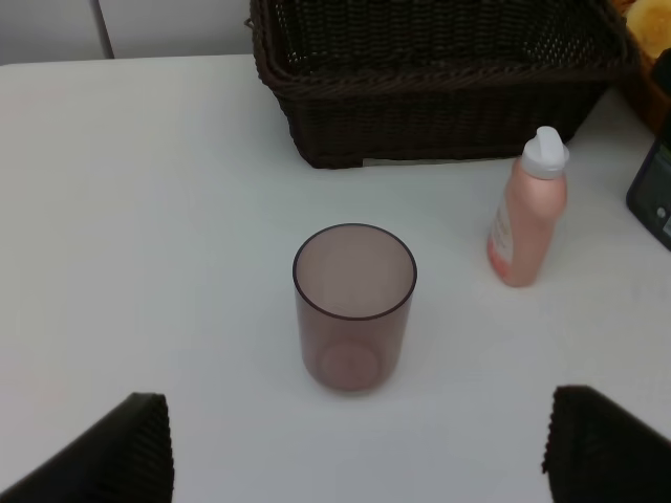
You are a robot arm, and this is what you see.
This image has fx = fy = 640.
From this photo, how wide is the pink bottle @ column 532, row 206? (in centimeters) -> I'd say 4.0 cm.
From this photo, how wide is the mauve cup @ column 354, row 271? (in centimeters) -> I'd say 6.2 cm.
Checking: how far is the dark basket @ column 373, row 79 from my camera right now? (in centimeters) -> Approximately 46.7 cm.
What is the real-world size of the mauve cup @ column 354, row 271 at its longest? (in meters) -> I'd guess 0.105 m.
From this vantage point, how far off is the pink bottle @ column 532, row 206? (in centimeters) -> 41.8 cm from the camera.
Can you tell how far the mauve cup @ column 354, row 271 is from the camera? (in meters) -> About 0.399 m from the camera.
